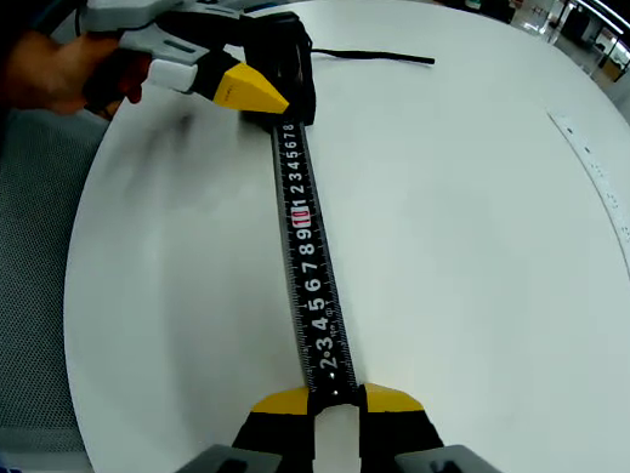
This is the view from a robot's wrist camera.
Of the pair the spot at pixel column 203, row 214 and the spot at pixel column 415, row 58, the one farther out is the spot at pixel column 415, row 58.
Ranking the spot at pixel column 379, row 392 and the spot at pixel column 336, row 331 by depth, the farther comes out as the spot at pixel column 336, row 331.
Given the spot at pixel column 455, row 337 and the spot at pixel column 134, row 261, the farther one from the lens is the spot at pixel column 134, row 261.
